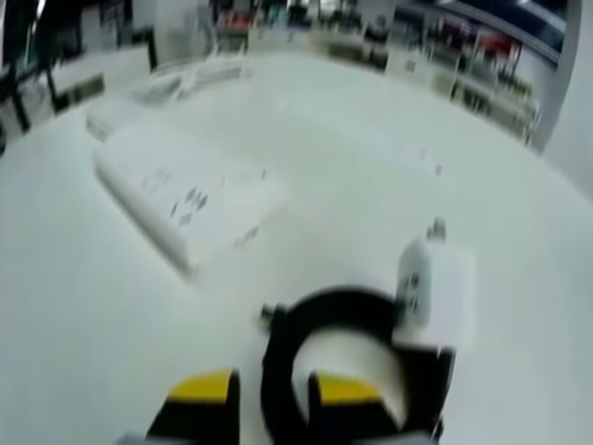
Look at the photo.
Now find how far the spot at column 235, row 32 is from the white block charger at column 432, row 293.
around 3501 mm
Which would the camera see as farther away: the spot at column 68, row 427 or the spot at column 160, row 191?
the spot at column 160, row 191
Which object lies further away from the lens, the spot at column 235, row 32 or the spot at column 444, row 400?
the spot at column 235, row 32
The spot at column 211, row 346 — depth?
around 129 mm
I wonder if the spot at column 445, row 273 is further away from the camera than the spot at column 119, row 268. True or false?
false
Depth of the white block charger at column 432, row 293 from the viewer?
around 103 mm
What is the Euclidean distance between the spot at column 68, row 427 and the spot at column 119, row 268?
around 112 mm
